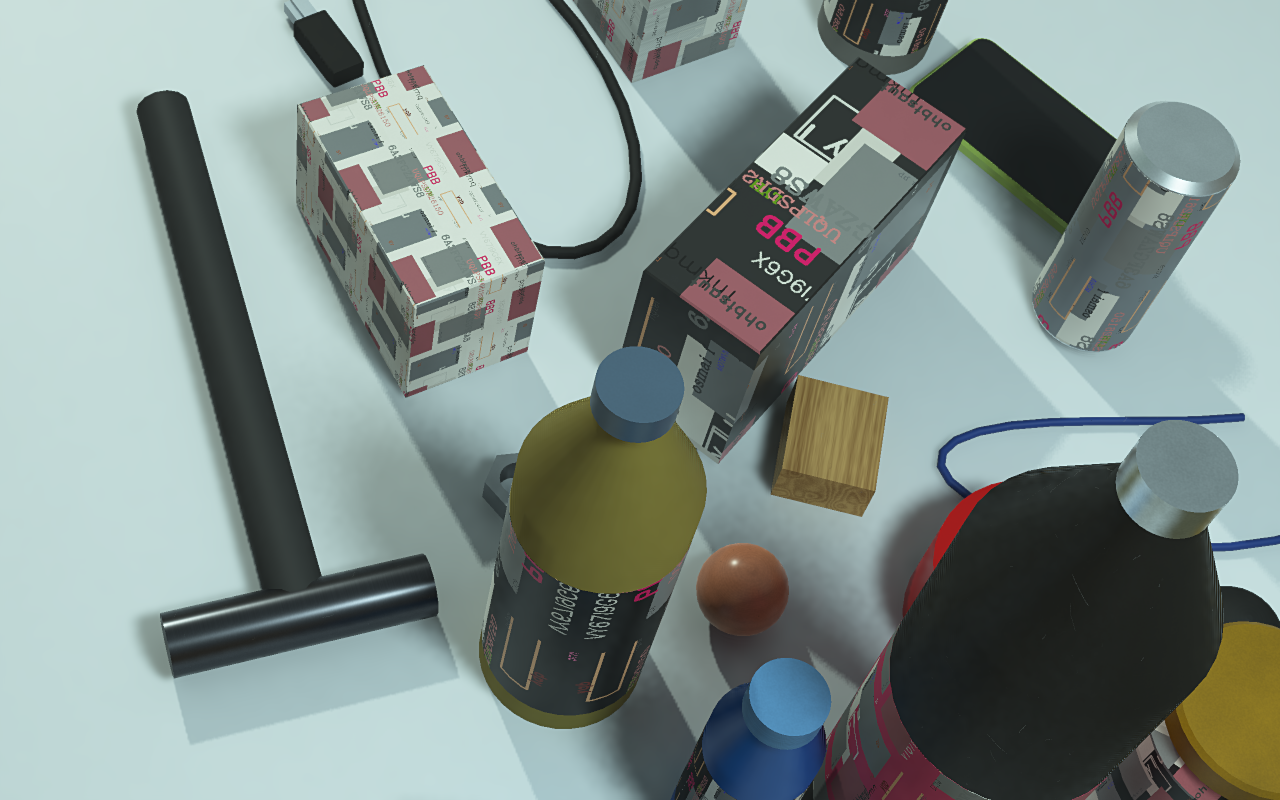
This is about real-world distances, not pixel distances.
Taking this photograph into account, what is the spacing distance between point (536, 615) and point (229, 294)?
0.772 ft

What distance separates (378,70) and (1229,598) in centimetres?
47.8

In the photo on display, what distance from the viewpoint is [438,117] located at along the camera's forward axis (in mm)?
876

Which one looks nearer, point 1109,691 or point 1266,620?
point 1109,691

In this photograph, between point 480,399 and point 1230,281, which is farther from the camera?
point 1230,281

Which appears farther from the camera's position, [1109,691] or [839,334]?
[839,334]

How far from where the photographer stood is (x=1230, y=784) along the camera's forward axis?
27.99 inches

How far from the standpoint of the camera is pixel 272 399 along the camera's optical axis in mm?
872

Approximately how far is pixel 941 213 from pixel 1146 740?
13.26 inches

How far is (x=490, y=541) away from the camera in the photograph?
2.796 feet

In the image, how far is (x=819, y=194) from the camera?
0.86m

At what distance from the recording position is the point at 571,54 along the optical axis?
100.6 cm

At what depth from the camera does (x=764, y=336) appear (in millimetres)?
817

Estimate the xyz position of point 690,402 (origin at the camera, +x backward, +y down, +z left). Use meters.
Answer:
(-0.870, 0.001, -0.023)

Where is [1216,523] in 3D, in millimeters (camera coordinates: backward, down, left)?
(-917, 58, -271)

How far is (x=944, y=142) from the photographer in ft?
2.92

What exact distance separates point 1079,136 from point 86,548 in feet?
1.78

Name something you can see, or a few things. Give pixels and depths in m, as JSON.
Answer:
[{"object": "ball", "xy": [742, 589], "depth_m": 0.817}, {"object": "box", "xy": [416, 229], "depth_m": 0.842}]
